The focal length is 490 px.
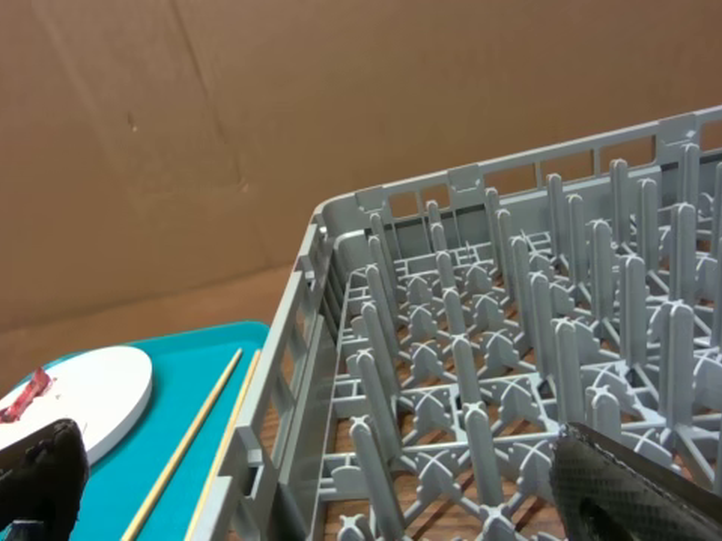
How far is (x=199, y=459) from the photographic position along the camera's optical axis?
1.176 feet

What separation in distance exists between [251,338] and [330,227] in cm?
13.9

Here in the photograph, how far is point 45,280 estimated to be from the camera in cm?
65.9

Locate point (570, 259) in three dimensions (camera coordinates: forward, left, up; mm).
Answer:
(421, -173, 9)

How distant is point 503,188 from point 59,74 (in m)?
0.511

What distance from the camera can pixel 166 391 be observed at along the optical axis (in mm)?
448

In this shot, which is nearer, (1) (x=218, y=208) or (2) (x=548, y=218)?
(2) (x=548, y=218)

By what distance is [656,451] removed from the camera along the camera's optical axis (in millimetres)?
254

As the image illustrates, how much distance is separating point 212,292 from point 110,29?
329 mm

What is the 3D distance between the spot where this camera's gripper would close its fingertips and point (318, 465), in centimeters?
22.9

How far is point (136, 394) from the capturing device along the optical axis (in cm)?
43.4

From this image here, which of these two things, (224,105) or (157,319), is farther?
(157,319)

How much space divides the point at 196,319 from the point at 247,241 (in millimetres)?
122

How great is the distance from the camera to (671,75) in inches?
21.08

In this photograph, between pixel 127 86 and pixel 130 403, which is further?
pixel 127 86

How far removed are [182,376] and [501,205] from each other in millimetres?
352

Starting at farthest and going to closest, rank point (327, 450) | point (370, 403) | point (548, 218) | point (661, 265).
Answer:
1. point (548, 218)
2. point (661, 265)
3. point (327, 450)
4. point (370, 403)

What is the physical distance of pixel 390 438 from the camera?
0.296 m

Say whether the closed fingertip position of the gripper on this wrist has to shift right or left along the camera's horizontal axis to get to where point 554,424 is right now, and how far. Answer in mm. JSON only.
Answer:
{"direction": "right", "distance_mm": 122}

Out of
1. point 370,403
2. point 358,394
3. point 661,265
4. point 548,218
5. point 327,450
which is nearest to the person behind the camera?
point 370,403

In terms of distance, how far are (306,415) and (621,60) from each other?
0.487 m

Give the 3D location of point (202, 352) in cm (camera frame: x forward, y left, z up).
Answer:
(49.3, 16.5, -8.5)

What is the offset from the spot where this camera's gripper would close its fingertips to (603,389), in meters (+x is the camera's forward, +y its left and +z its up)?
(0.117, -0.109, -0.015)

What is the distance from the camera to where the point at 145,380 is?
1.440 ft

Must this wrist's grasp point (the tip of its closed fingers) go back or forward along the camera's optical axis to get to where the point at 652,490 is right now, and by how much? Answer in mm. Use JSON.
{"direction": "back", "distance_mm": 23}

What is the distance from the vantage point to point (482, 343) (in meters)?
0.369

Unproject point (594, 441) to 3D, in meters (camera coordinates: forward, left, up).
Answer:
(0.087, -0.040, -0.029)
